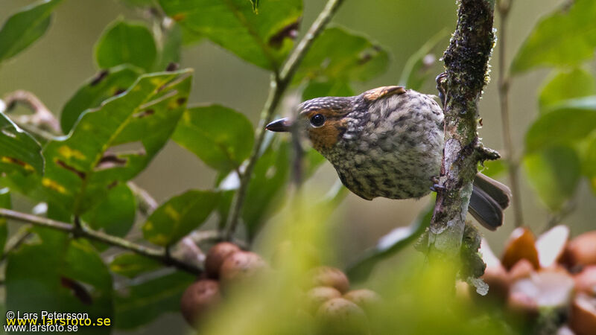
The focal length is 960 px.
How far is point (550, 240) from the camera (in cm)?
50.7
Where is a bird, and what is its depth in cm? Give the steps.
Location: (388, 146)
Opposite edges: (299, 106), (509, 202)
Size in pixels = √((509 - 299)² + (202 - 106)²) = 231 px
Physical size ≈ 10.6 cm
Depth = focal length × physical size / size in pixels = 960 × 10.6 / 231 = 44.1 cm
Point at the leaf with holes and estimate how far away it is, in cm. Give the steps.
Location: (115, 141)
Opposite edges: (49, 199), (191, 73)
Size in pixels = √((191 - 49)² + (199 - 73)²) = 190 px
Physical size ≈ 8.9 cm
Depth = focal length × physical size / size in pixels = 960 × 8.9 / 190 = 45.0 cm
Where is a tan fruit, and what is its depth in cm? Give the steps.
Location: (241, 267)
Opposite edges: (219, 275), (264, 260)
Size in pixels = √((264 - 219)² + (275 - 260)²) = 47 px
Physical size ≈ 2.1 cm
Depth = focal length × physical size / size in pixels = 960 × 2.1 / 47 = 42.9 cm
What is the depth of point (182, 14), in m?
0.457
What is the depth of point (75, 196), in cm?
46.9
